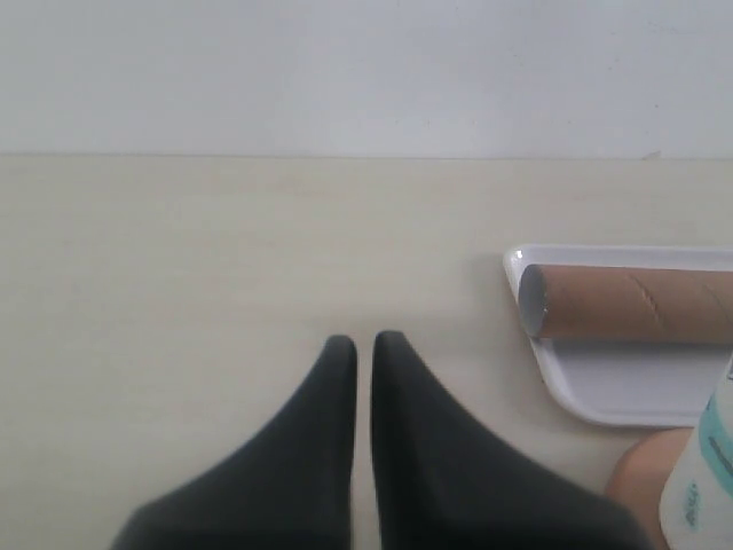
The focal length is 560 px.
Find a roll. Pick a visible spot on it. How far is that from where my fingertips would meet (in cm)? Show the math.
Where the fingertips would meet: at (372, 399), depth ≈ 12.0 cm
Roll: at (635, 304), depth ≈ 37.5 cm
Ahead = object depth - fingertip depth = 37.5 - 12.0 = 25.5 cm
Right of the fingertips ≈ 17.7 cm
Down from the fingertips ≈ 0.4 cm
Distance = sqrt(ahead^2 + right^2 + down^2) = sqrt(25.5^2 + 17.7^2 + 0.4^2) = 31.0 cm
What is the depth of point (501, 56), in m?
0.619
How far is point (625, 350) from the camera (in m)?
0.401
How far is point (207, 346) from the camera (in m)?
0.399
